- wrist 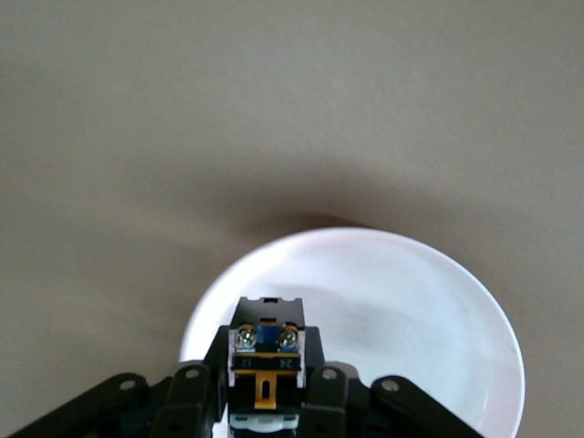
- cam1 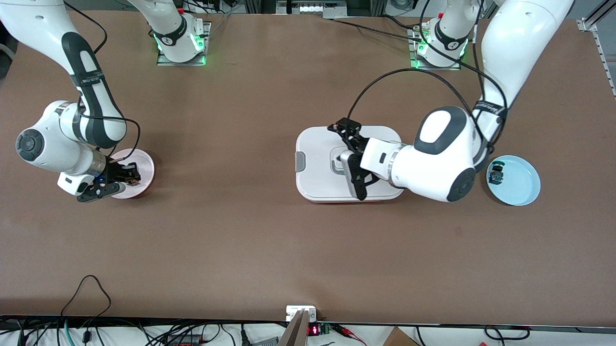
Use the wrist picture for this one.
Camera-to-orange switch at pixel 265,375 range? About 4.9 inches from the camera.
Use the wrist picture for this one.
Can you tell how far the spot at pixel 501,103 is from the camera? Looks like 7.0 inches.
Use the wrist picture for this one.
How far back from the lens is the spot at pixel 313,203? Approximately 7.8 inches.
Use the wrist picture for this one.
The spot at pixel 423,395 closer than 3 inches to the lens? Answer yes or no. No.
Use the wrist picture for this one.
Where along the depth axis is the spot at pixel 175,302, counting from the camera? Approximately 8.5 inches.
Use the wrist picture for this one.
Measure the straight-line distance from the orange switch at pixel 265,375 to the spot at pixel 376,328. Around 3.9 inches, point to point.
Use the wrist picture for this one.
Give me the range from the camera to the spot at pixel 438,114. It's roughly 7.2 inches from the lens.
